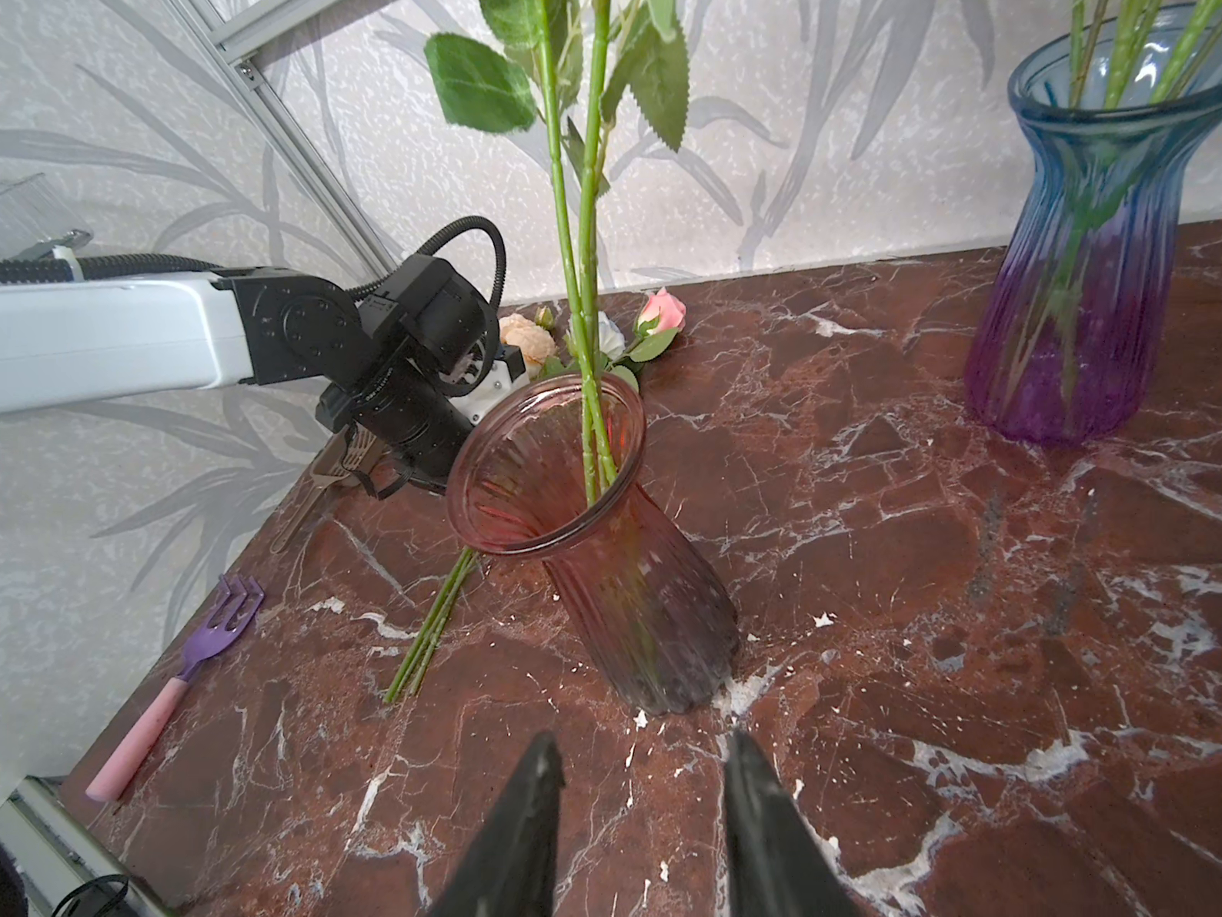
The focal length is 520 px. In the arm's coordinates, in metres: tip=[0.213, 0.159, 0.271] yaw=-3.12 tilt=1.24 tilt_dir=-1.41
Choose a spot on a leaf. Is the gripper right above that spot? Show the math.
Leaf: pixel (486, 100)
Spot straight below the gripper: (809, 896)
Gap right in the picture ≈ -0.032 m
Gap up in the picture ≈ 0.196 m
Picture right, in the arm's axes = (cos(yaw), sin(yaw)) = (cos(-3.12), sin(-3.12)) = (-1.000, -0.022)
Picture up, in the arm's axes = (-sin(yaw), cos(yaw)) = (0.022, -1.000)
Move = gap right × picture right + gap up × picture up = -0.032 × (-1.000, -0.022) + 0.196 × (0.022, -1.000) = (0.036, -0.195) m
Target = tip + move = (0.213, 0.159) + (0.036, -0.195) = (0.249, -0.036) m
Length of the move = √(0.036² + (-0.195)²) = 0.198 m
Lined up (within 0.02 m)? 0.198 ≥ 0.02, so no
